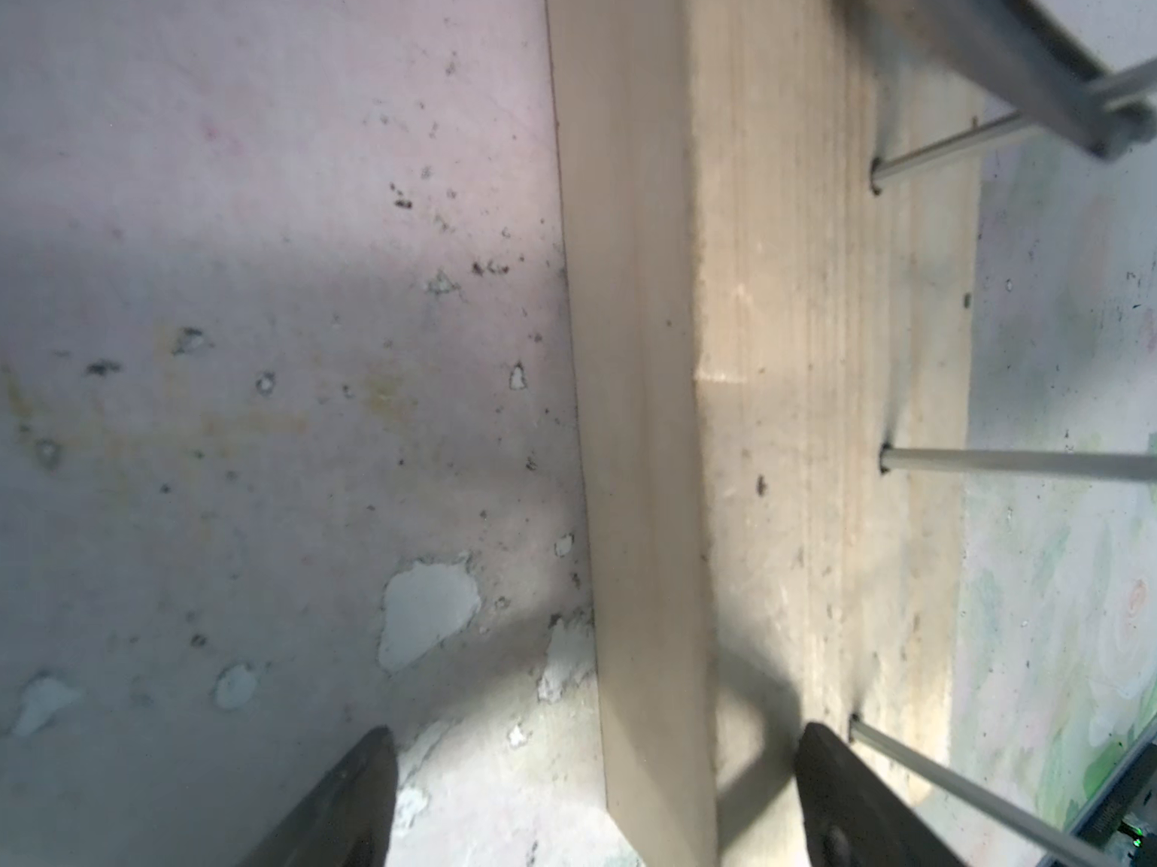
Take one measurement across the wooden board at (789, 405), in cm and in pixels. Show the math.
Physical size ~ 8.7 cm
Edge pixels: (580, 419), (966, 394)
Apparent size = sqrt((966 - 580)**2 + (419 - 394)**2) = 387 px
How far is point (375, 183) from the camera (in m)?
0.09
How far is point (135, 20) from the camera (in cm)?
7.1
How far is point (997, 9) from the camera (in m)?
0.07
